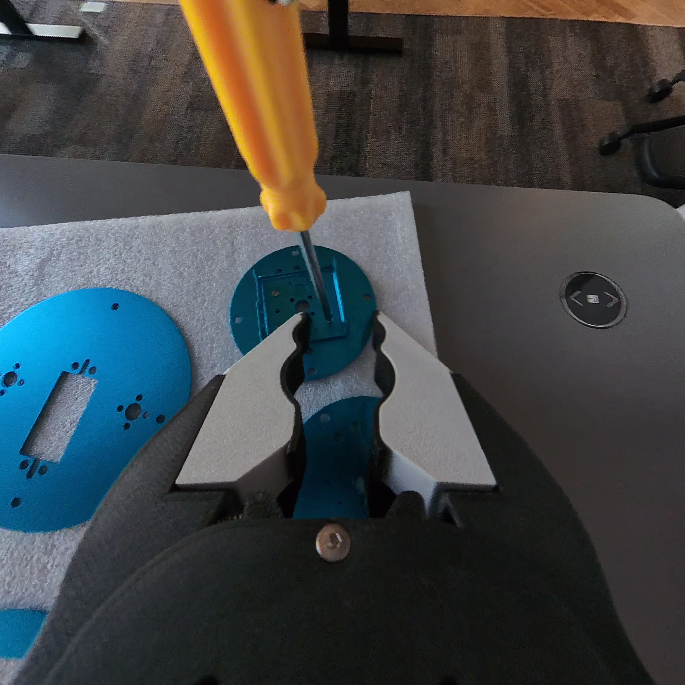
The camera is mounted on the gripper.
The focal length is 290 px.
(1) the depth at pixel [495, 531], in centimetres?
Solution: 5.5 cm
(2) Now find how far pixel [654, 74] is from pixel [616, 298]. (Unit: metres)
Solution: 1.909 m
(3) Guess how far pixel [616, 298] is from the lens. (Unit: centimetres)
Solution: 16.2 cm
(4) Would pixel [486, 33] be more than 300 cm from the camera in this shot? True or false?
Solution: false
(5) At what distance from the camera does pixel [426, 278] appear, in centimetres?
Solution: 16.8 cm
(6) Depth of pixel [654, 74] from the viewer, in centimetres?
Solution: 120.8 cm
